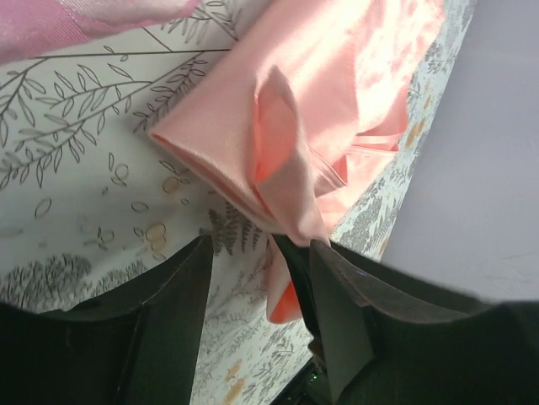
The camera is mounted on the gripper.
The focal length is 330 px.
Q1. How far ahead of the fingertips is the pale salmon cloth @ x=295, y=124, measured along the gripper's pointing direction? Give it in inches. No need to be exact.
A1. roughly 1 in

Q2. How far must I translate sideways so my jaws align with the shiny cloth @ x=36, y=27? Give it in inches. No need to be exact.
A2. 2 in left

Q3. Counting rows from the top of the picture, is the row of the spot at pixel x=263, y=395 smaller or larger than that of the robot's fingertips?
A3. larger

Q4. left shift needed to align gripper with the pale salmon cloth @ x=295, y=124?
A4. no

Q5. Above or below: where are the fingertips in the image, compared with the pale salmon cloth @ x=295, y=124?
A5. below

